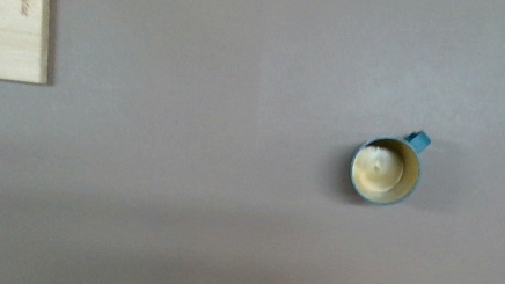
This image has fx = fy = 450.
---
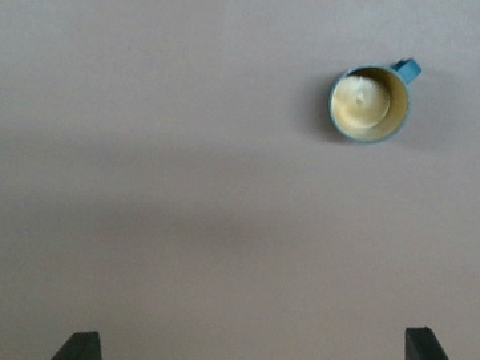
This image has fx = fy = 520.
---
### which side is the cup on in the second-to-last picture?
right

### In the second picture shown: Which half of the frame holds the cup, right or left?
right

